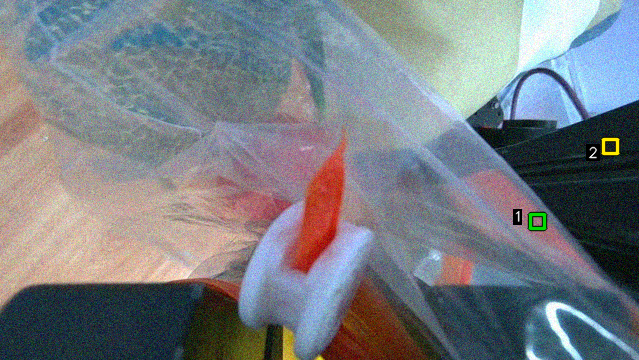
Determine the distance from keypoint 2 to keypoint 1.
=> Roughly 2.3 cm.
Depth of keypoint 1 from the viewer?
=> Approximately 7.9 cm.
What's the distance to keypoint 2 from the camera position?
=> 7.3 cm, roughly.
